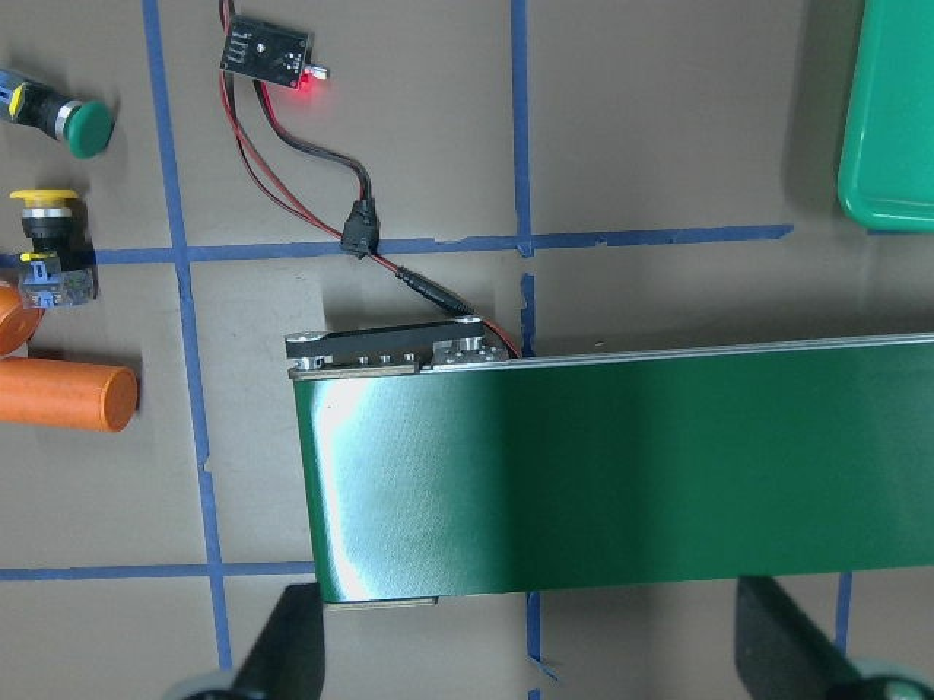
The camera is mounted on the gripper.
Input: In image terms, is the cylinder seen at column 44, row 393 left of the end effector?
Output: yep
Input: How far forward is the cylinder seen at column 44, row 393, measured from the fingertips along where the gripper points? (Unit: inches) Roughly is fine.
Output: 12 inches
